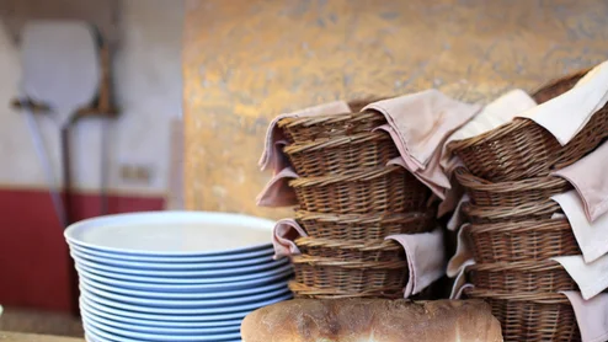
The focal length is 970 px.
- Measure the straight-line distance from the wicker basket seen at 533,142 to the pink napkin seen at 422,124. Round it.
- About 15 centimetres
- What would a ruler say the white ceramic plate seen at 188,279 is, lengthwise? Round it.
- About 30 centimetres
- What is the depth value of the white ceramic plate seen at 188,279? Round it.
- About 129 centimetres
